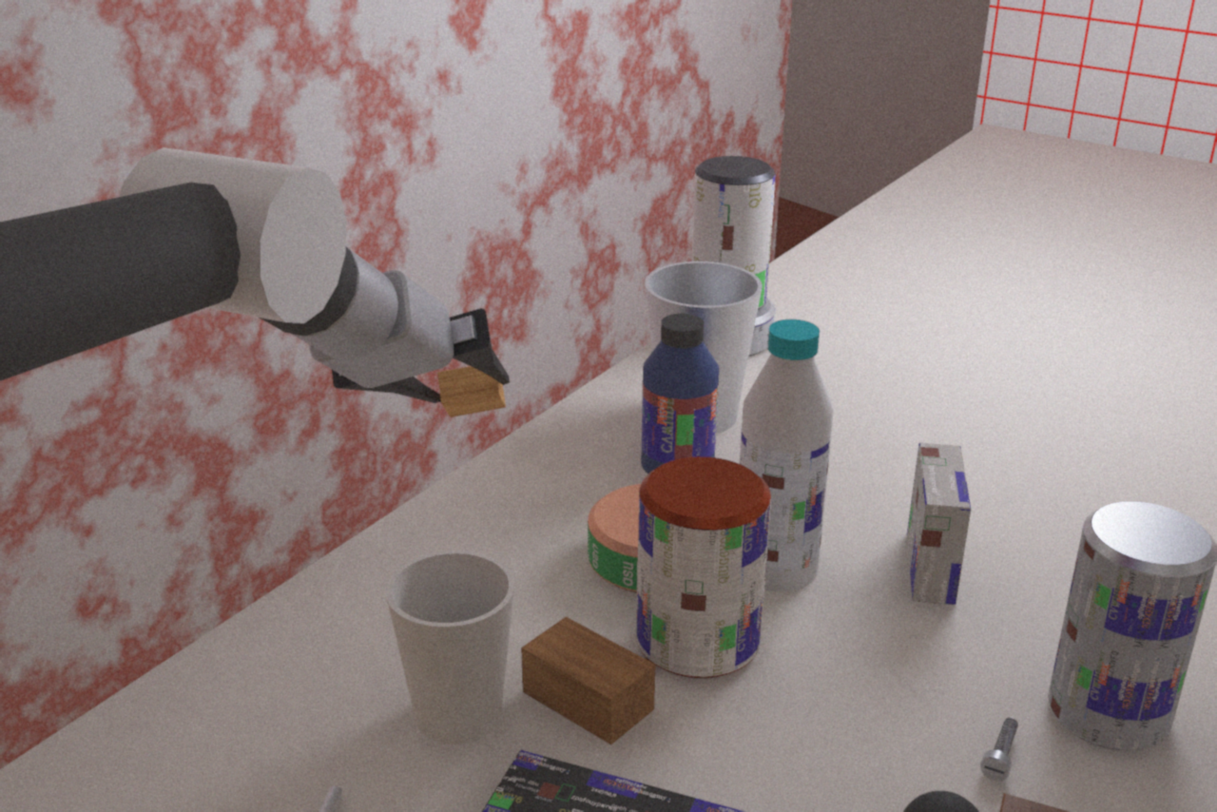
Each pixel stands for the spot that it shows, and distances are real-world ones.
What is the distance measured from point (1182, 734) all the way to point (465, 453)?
3.005ft

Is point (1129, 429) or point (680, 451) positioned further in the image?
point (1129, 429)

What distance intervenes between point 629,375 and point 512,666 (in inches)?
15.07

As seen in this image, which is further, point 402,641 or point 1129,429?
point 1129,429

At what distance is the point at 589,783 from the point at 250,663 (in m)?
0.230

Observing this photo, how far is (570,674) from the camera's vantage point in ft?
2.379

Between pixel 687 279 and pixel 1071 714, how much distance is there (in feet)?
1.477

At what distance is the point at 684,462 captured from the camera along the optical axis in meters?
0.772

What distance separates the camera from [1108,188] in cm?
153.4

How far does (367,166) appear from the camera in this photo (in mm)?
1246

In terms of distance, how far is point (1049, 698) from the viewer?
0.748 metres

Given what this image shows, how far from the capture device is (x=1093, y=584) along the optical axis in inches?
27.10

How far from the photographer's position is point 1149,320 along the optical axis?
3.981ft

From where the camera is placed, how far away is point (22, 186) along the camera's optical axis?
0.956 m

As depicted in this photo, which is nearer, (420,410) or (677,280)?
(677,280)

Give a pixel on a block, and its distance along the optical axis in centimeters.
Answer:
(469, 392), 87.0 centimeters

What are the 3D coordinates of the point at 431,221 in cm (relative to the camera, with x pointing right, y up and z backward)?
(-17.9, 18.6, -134.5)

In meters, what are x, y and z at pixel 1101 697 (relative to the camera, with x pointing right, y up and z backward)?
(0.261, -0.154, -0.707)
